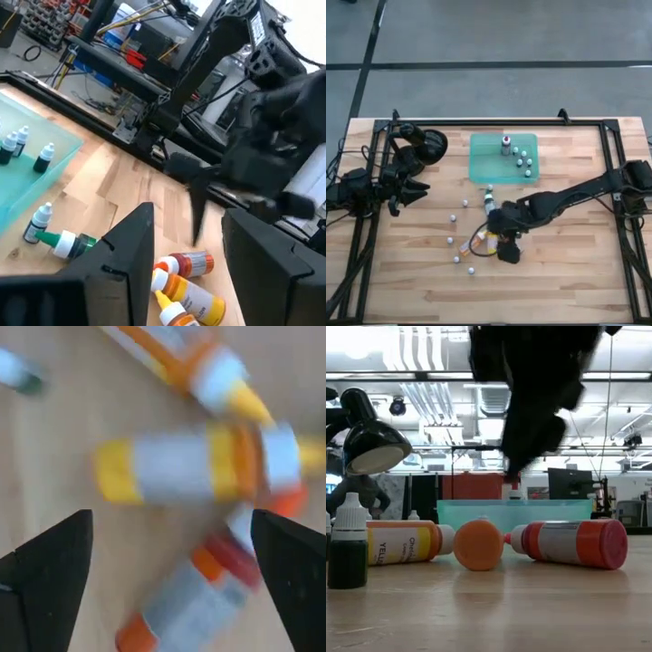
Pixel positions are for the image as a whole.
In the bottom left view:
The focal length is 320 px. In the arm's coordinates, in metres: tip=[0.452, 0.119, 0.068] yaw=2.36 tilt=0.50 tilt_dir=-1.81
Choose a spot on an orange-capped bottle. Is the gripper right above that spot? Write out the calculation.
Orange-capped bottle: pixel (160, 340)
Going straight down, the gripper lands at: (205, 516)
Error right in the picture ≈ -0.015 m
Error up in the picture ≈ 0.082 m
Picture right, in the arm's axes = (cos(yaw), sin(yaw)) = (cos(2.36), sin(2.36)) = (-0.710, 0.704)
Picture up, in the arm's axes = (-sin(yaw), cos(yaw)) = (-0.704, -0.710)
Move = error right · picture right + error up · picture up = -0.015 · (-0.710, 0.704) + 0.082 · (-0.704, -0.710) = (-0.047, -0.069) m
Goal = tip + move = (0.452, 0.119) + (-0.047, -0.069) = (0.405, 0.050) m
Length of the move = √((-0.047)² + (-0.069)²) = 0.083 m
Lined up (within 0.02 m)? 0.083 ≥ 0.02, so no
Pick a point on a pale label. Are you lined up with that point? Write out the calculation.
Pale label: pixel (195, 467)
Going straight down, the gripper lands at: (205, 516)
Error right in the picture ≈ -0.001 m
Error up in the picture ≈ 0.023 m
Picture right, in the arm's axes = (cos(yaw), sin(yaw)) = (cos(2.36), sin(2.36)) = (-0.710, 0.704)
Picture up, in the arm's axes = (-sin(yaw), cos(yaw)) = (-0.704, -0.710)
Move = error right · picture right + error up · picture up = -0.001 · (-0.710, 0.704) + 0.023 · (-0.704, -0.710) = (-0.015, -0.017) m
Goal = tip + move = (0.452, 0.119) + (-0.015, -0.017) = (0.437, 0.102) m
Length of the move = √((-0.015)² + (-0.017)²) = 0.023 m
Lined up (within 0.02 m)? 0.023 ≥ 0.02, so no
